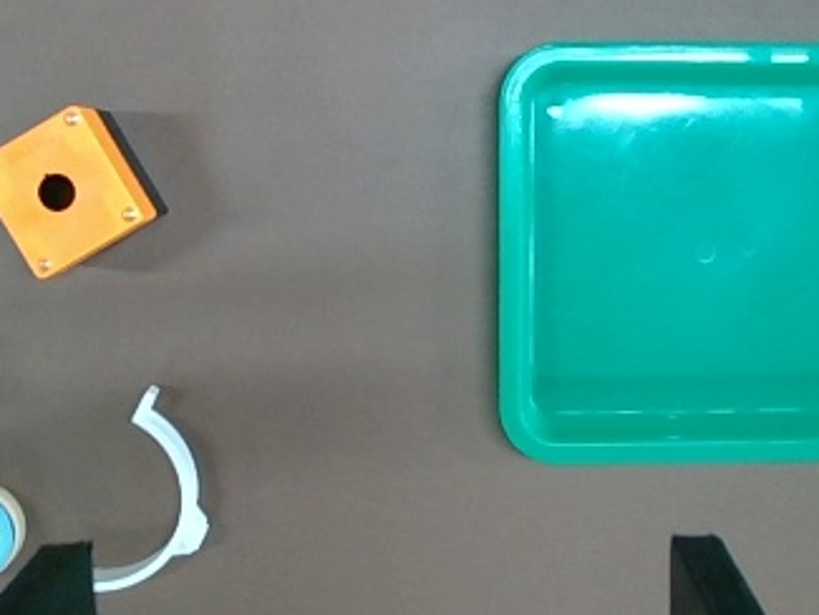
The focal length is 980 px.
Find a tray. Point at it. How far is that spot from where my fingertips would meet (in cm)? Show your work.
Where the fingertips would meet: pixel (383, 555), depth ≈ 16.4 cm
Tray: pixel (762, 240), depth ≈ 63.6 cm
Forward = object depth − fingertip depth = 63.6 − 16.4 = 47.2 cm
Right of the fingertips ≈ 21.6 cm
Down from the fingertips ≈ -3.3 cm
Distance = √(forward² + right² + down²) = √(47.2² + 21.6² + (-3.3)²) = 52.0 cm
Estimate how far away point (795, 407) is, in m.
0.640
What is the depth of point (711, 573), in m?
0.133
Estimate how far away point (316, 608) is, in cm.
63.9
